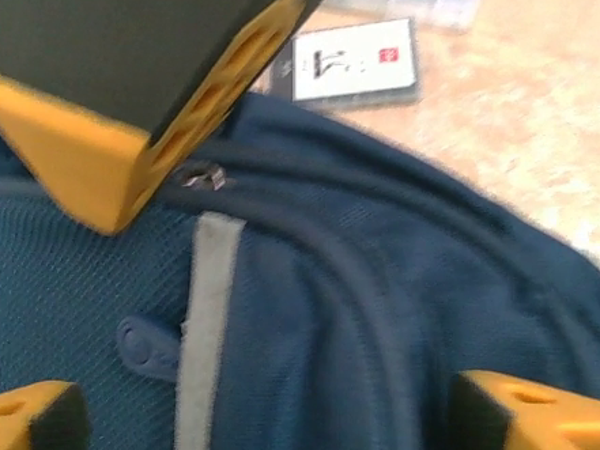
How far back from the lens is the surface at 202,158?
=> Somewhere near 12.3 centimeters.
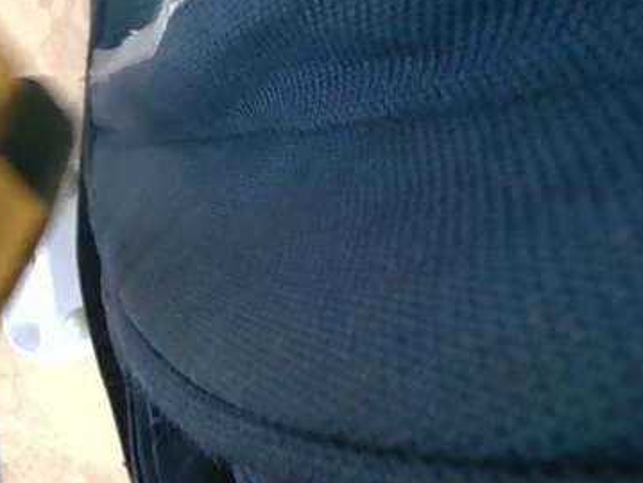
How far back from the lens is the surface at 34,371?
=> Somewhere near 41.6 centimeters.
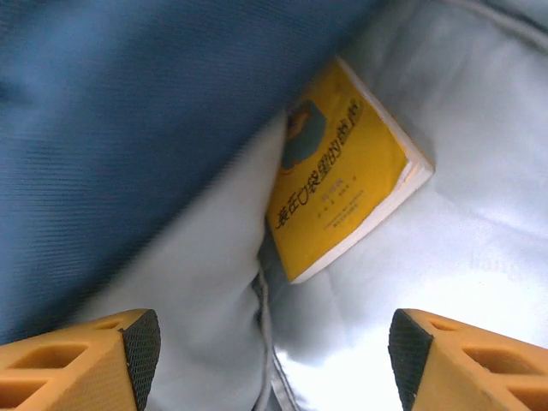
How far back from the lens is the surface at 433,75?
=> Somewhere near 20.9 centimeters.
